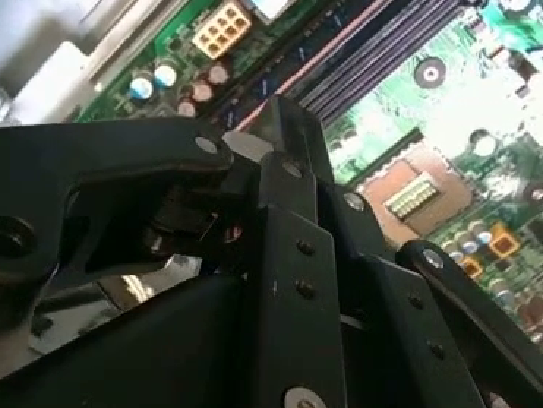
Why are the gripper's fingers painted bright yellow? The gripper's fingers aren't yellow; they're black.
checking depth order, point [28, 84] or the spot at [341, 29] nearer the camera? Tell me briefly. the spot at [341, 29]
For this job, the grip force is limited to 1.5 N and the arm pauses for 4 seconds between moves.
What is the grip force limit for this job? The grip force limit is 1.5 N.
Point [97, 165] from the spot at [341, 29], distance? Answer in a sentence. I'd say 10.0 cm.
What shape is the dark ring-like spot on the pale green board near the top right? Round, like a ring
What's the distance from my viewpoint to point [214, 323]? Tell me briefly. Roughly 8.1 cm from the viewpoint.
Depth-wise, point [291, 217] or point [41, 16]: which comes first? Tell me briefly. Point [291, 217].
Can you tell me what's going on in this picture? A black mechanical gripper with jointed fingers is seen close up over green circuit boards with slots, connectors and capacitors.
